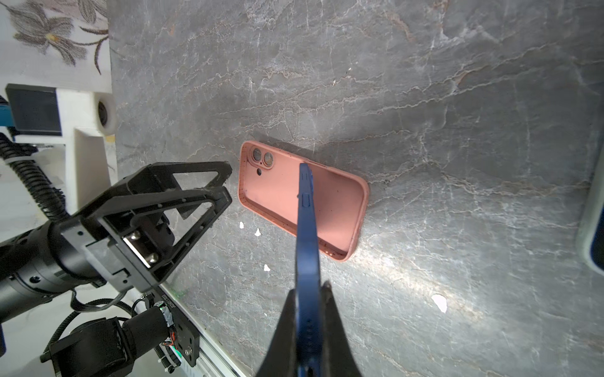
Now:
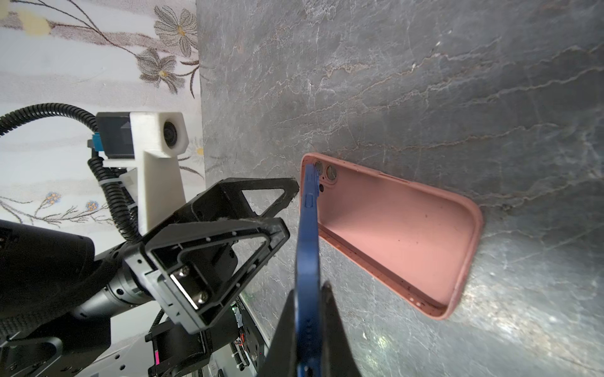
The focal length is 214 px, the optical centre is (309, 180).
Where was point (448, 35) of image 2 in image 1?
[355, 64]
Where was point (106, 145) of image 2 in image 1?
[20, 119]
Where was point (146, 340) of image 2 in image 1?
[43, 360]
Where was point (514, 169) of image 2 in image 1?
[390, 157]
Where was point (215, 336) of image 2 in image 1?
[139, 342]
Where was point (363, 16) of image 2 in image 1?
[298, 34]
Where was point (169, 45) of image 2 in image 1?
[62, 3]
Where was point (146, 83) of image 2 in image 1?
[24, 46]
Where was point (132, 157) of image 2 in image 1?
[58, 134]
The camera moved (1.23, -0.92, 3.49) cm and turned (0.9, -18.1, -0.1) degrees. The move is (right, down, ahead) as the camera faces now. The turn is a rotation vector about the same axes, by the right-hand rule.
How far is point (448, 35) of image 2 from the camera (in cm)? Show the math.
In image 1: (355, 64)
Lens distortion: small, but non-square pixels can throw off triangulation
Estimated depth ≈ 11.9 cm
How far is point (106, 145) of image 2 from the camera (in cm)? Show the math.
In image 1: (20, 119)
Lens distortion: small
Corrected for the turn = (20, 119) rotated by (-0.9, 18.1, 0.1) degrees = (158, 138)
Shift in x = 158 - 106 = 52 px
Pixels from centre = 158 - 309 = -151 px
Depth = (focal length · move right - pixels from centre · move ahead) / shift = (214 · 1.23 - (-151) · 3.49) / 52 = (263.22 - (-526.99)) / 52 = 790.21 / 52 = 15.2 cm
